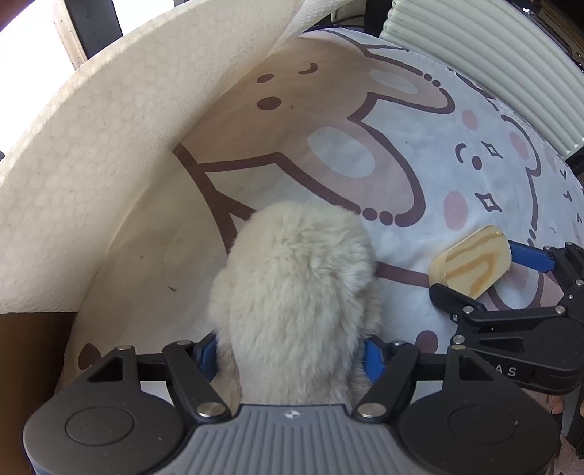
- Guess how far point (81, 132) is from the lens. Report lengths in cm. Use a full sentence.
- The distance between the lens and point (81, 132) is 8.5 cm.
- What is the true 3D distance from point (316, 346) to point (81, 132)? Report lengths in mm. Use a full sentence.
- The real-world distance between point (316, 346) and point (81, 132) is approximately 144 mm.
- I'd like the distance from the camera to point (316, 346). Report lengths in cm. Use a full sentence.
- In camera coordinates, point (316, 346) has a depth of 10.9 cm.
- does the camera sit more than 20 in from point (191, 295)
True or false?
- False
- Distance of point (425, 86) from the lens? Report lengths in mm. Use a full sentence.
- The z-distance from the camera to point (425, 86) is 278 mm.
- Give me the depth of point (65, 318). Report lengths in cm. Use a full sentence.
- From the lens, point (65, 318) is about 16.7 cm away.
